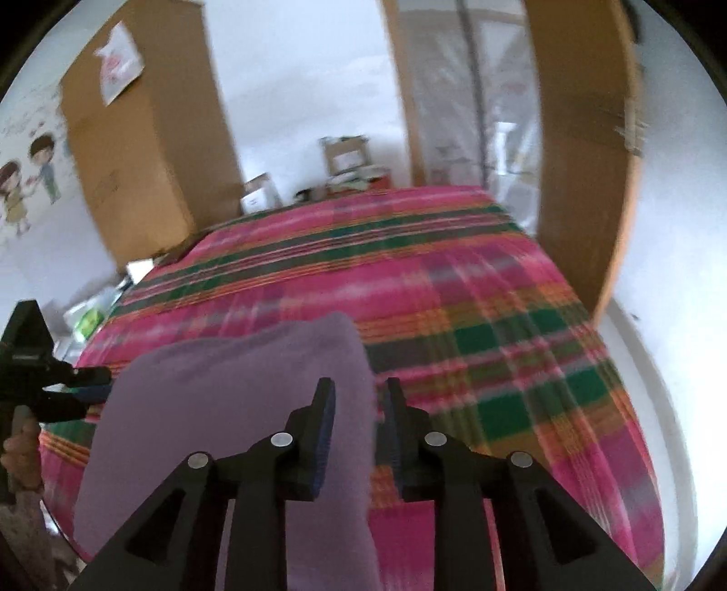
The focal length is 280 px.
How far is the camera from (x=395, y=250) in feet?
1.20

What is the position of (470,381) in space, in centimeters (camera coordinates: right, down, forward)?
(8.2, 5.3, 19.7)

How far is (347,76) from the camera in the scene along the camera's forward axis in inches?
39.67

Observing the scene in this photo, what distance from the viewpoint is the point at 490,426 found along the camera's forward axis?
166mm

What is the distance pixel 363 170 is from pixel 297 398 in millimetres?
1195

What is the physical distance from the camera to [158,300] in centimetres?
40.5

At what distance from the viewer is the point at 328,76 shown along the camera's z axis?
1.01 meters

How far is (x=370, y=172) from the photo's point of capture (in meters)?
1.16

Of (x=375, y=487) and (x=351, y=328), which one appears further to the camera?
(x=351, y=328)

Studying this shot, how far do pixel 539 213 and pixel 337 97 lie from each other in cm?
140.9

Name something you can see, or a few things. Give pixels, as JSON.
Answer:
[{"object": "lilac garment", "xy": [236, 409]}]

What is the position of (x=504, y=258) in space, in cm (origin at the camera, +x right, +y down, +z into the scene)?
(17.6, -6.6, 31.1)

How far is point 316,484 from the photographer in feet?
0.23

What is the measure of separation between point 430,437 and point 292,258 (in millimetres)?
367

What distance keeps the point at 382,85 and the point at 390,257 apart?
48.36 inches

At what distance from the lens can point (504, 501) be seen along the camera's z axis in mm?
56

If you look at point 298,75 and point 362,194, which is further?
point 298,75

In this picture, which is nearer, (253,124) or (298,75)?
(298,75)
